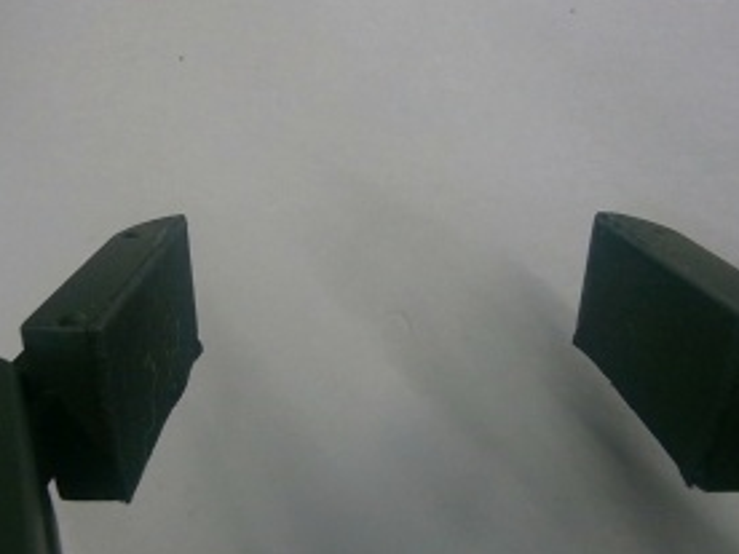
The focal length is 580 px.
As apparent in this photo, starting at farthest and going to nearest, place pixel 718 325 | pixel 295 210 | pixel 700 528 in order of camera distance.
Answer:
1. pixel 295 210
2. pixel 700 528
3. pixel 718 325

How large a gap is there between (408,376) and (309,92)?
0.082m

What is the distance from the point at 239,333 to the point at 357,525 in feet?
0.170

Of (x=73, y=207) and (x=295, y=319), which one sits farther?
(x=73, y=207)

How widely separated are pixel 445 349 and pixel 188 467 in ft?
0.215

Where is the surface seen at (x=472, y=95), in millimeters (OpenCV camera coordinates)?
(26, -45, 145)

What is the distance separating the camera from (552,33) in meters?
0.144

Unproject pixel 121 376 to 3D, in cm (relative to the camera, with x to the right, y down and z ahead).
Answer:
(-3.1, 1.2, 7.2)

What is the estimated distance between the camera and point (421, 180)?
0.142 meters

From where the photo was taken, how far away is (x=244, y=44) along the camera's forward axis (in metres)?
0.169

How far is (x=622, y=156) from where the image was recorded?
13.1cm

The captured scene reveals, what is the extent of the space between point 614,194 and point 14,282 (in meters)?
0.161

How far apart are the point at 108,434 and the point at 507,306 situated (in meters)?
0.086

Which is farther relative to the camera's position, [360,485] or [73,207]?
[73,207]

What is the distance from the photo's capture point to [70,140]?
0.574 ft

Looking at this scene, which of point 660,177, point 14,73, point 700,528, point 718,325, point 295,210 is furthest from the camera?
point 14,73

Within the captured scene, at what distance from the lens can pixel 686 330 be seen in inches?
3.00

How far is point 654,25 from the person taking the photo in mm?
138

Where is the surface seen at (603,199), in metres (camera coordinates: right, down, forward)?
(0.051, -0.017, 0.129)

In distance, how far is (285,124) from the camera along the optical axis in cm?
15.7

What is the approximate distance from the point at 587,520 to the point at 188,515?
8.5 centimetres

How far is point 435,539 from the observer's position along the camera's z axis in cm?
11.8

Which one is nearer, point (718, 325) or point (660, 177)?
point (718, 325)
